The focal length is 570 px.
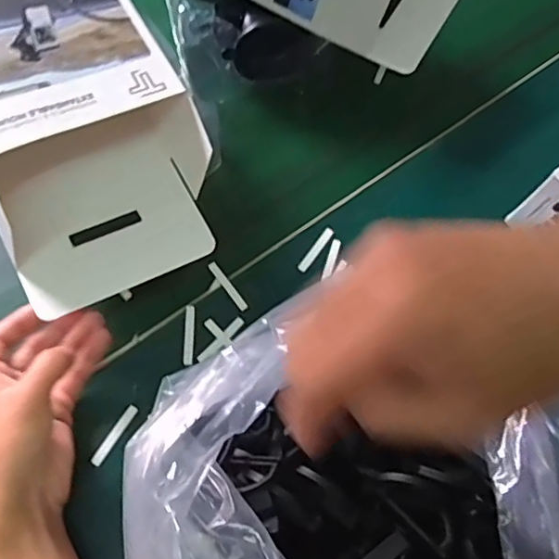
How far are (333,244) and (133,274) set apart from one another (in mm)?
173

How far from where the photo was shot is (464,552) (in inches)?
12.42

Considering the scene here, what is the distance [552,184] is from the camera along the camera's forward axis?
44.7 cm

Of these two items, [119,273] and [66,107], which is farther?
[119,273]

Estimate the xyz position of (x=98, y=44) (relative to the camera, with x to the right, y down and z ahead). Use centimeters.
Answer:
(-11.8, -15.3, 36.8)

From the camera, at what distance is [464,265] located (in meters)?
0.182

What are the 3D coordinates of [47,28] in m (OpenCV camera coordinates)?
(-0.150, -0.162, 0.363)

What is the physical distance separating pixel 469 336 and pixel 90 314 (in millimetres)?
285

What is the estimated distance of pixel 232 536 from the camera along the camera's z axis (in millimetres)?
272

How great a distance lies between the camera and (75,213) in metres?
0.387

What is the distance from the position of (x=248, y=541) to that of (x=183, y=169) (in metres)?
0.261

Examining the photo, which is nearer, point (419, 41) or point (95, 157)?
point (95, 157)

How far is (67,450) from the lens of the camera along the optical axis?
0.348 metres

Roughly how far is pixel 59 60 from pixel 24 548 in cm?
29.0

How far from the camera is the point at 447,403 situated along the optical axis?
183mm

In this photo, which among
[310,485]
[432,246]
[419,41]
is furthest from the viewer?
[419,41]

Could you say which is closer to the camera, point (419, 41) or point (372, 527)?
point (372, 527)

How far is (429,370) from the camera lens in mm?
179

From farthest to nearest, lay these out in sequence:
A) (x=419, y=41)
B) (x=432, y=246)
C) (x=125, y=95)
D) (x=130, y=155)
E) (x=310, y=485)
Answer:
(x=419, y=41) → (x=130, y=155) → (x=125, y=95) → (x=310, y=485) → (x=432, y=246)

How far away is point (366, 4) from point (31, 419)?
40.7 cm

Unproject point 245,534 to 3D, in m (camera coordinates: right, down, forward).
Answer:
(-0.017, 0.124, 0.273)

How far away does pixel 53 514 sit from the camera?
31.8cm

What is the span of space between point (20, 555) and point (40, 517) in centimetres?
2.2
